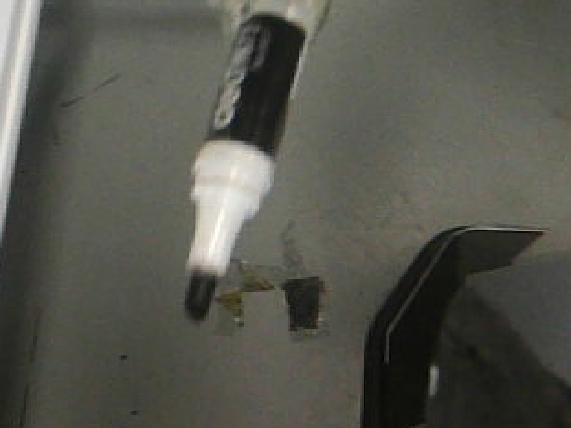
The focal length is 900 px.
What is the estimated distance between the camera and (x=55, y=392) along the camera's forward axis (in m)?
1.098

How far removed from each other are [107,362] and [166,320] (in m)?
0.089

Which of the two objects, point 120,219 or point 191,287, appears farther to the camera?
point 120,219

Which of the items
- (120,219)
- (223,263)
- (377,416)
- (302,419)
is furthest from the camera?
(120,219)

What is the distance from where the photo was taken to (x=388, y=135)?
1.197 metres

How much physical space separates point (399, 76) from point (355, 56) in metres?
0.065

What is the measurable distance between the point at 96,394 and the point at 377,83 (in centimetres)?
54.5

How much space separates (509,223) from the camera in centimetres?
115.9

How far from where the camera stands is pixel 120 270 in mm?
1141

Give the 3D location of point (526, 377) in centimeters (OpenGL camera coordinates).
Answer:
(2.5, -1.7, -9.9)

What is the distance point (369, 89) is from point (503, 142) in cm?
18.3

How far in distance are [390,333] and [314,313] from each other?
13.2cm

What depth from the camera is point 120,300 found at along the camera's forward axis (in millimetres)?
1130

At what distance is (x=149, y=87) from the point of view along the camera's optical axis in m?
1.216

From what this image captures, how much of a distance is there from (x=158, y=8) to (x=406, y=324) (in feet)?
1.864

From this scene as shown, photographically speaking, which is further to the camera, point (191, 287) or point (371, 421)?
point (371, 421)

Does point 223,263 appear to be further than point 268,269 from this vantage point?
No

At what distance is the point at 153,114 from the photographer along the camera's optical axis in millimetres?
1205

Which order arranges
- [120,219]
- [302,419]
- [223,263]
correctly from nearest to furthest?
[223,263]
[302,419]
[120,219]

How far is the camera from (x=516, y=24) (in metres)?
1.247

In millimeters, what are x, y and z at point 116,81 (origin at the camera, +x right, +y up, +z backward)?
(-232, 182, -1220)

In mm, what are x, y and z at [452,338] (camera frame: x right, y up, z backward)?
(20, -15, -115)

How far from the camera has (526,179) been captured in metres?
1.178
